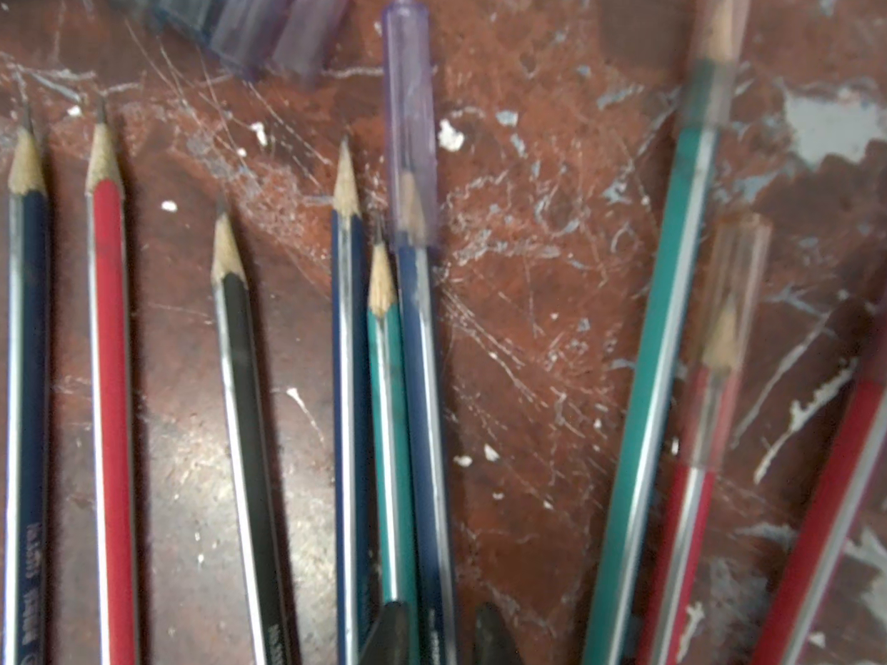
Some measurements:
Query: Find the distance between the dark blue pencil located at (31, 260) and the camera. Give it in centimeters.
Result: 10.7
Query: State whether the black pencil located at (249, 444) appears left or right of the gripper.
Result: left
Query: Where does the teal pencil located at (383, 310) sit relative to the end effector, in its frame, along all three axes (centimeters)? Positive means right and down and forward.
Result: [-1.3, -4.9, 3.2]
Query: I need to point straight at the dark blue pencil located at (31, 260). How much left/right, how much up/down (centimeters)? Positive means right and down.
Result: [-9.1, -5.6]
